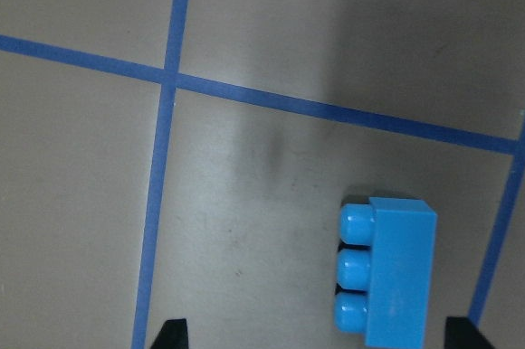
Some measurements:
**Question:** Tell me if the blue block near 392,272 would slide into a 30 mm opening without touching the sides.
**Answer:** Nope

**Question:** What's your best estimate of how long the blue block near 392,272 is (millimeters)?
**Answer:** 94

**Question:** If I'm looking through this camera, how far away is the blue block near 392,272 (millimeters)?
**Answer:** 251

